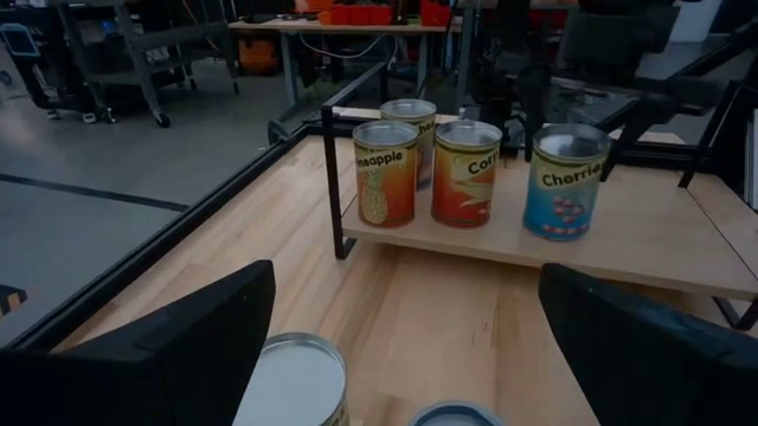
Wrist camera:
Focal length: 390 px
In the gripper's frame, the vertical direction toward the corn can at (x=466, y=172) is down.
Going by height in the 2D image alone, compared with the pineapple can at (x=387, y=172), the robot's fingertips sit lower.
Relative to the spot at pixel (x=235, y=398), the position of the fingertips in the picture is higher.
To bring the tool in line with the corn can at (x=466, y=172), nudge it right.
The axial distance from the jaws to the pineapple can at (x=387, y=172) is 0.28 m.
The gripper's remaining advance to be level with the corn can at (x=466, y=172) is 0.28 m.
